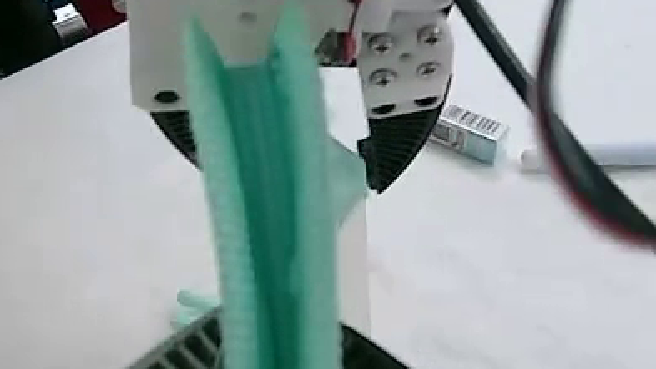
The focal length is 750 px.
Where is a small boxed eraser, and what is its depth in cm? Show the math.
Location: (474, 136)
Edges: (461, 152), (476, 114)
Apparent size = √((476 − 461)² + (152 − 114)²) = 41 px
Actual size ≈ 2.0 cm
Depth = focal length × actual size / apparent size = 750 × 2.0 / 41 = 36.6 cm
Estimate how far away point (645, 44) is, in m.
0.419
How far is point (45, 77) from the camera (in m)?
0.423
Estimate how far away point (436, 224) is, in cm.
33.5
